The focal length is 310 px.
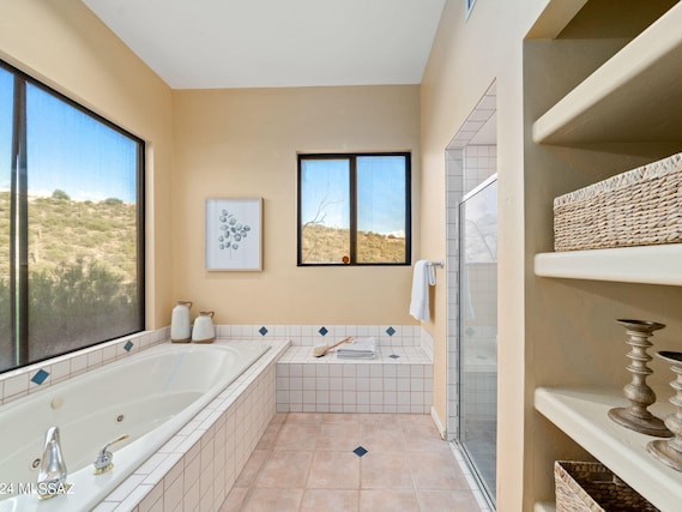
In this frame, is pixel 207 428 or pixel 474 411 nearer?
pixel 207 428

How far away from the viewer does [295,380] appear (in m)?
2.29

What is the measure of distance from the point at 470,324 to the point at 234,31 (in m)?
2.40

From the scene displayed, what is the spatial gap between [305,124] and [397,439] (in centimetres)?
254

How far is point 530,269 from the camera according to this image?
86 centimetres

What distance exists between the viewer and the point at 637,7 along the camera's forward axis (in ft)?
2.77

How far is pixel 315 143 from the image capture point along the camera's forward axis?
8.89ft

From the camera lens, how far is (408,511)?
1.39m

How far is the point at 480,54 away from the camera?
1234 millimetres

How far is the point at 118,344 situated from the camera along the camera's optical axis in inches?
86.7

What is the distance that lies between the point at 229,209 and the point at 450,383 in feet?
7.30

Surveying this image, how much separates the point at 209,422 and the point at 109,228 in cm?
165

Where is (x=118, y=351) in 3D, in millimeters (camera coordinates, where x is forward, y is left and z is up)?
(2191, 1535, -663)

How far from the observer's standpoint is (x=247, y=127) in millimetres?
2747

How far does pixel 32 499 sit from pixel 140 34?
2571 mm

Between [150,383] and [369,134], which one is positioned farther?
[369,134]

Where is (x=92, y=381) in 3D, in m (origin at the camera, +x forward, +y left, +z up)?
(1.85, 1.44, -0.73)

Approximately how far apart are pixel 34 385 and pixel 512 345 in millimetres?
2245

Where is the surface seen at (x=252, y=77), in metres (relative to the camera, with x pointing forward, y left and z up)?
(2.58, 0.73, 1.49)

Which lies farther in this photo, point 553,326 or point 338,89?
point 338,89

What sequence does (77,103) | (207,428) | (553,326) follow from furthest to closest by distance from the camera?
1. (77,103)
2. (207,428)
3. (553,326)

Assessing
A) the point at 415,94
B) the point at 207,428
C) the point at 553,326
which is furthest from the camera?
the point at 415,94

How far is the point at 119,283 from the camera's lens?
233 cm
